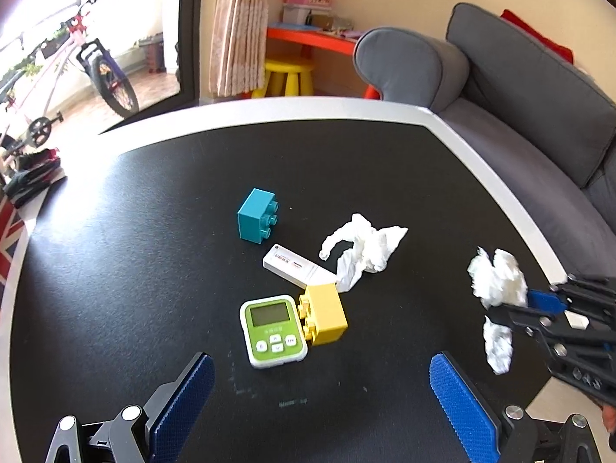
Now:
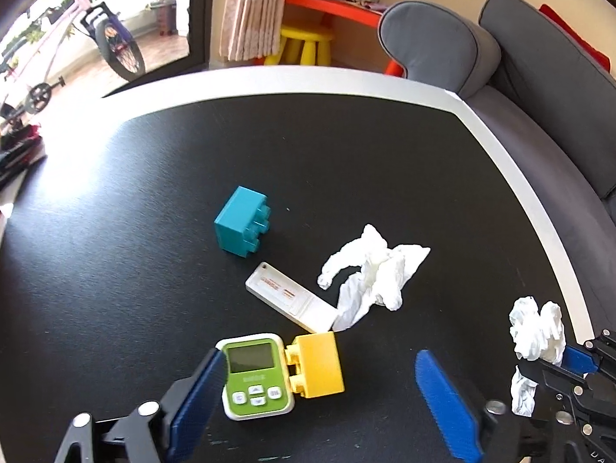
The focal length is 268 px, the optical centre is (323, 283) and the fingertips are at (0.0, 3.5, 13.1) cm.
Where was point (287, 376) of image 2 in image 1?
[300, 327]
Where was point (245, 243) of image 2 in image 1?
[260, 231]
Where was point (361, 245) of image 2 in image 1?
[351, 227]
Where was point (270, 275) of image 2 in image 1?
[282, 252]
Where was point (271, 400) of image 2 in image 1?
[288, 347]
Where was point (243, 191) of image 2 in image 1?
[257, 191]
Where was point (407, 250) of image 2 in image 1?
[388, 230]
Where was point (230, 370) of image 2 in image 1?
[253, 325]
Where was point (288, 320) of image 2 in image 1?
[298, 285]
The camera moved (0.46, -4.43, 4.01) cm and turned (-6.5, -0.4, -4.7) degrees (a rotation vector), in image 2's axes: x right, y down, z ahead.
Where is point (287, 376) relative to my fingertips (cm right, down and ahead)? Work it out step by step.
In image 1: (300, 327)
Lens distortion: small
With the camera's turn undone = (300, 327) rotated by (6.5, 0.4, 4.7) degrees = (300, 294)
Shift in y = 294 − 376 = -82 px
Pixels from centre = 294 − 283 = 11 px
Depth = (focal length × move down − pixels from centre × move ahead) / shift = (268 × (-4.43) − 11 × 4.01) / (-82) = (-1187.24 − 44.11) / (-82) = -1231.35 / (-82) = 15.0 cm
Right of the camera ≈ -2.1 cm
Down from the camera ≈ 5.5 cm
From the fingertips = (right, down, depth) − fingertips = (-2.1, 5.5, 15.0) − (0.0, 3.5, 13.1) = (-2.1, 2.0, 1.9) cm
Between the fingers? no
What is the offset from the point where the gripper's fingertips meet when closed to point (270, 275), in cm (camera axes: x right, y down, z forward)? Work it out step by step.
In image 1: (282, 252)
Lens distortion: small
With the camera's turn undone = (282, 252) rotated by (6.5, 0.4, 4.7) degrees = (287, 217)
Shift in y = 217 − 275 = -58 px
Pixels from centre = 217 − 283 = -66 px
Depth = (focal length × move down − pixels from centre × move ahead) / shift = (268 × (-4.43) − (-66) × 4.01) / (-58) = (-1187.24 − (-264.66)) / (-58) = -922.58 / (-58) = 15.9 cm
Right of the camera = (x − centre x) × depth / focal length = (270 − 323) × 15.9 / 268 = -3.1 cm
Down from the camera = (y − centre y) × depth / focal length = (275 − 283) × 15.9 / 268 = -0.5 cm
From the fingertips = (right, down, depth) − fingertips = (-3.1, -0.5, 15.9) − (0.0, 3.5, 13.1) = (-3.1, -4.0, 2.8) cm
Between the fingers? no
